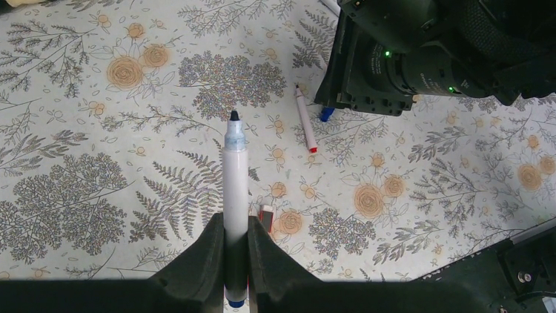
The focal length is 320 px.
Question: Does the blue pen at (235, 174) fail to be farther from the camera than the red pen at (305, 127)?
a. yes
b. no
Answer: a. yes

Question: Sorting by position in the frame with the lowest in the image listed first, which of the red pen at (305, 127) or the blue pen at (235, 174) comes first?
a. the red pen
b. the blue pen
Answer: b. the blue pen

Question: When painting this scene from back to front, would the red pen at (305, 127) be painted after the blue pen at (235, 174)?
a. yes
b. no
Answer: b. no

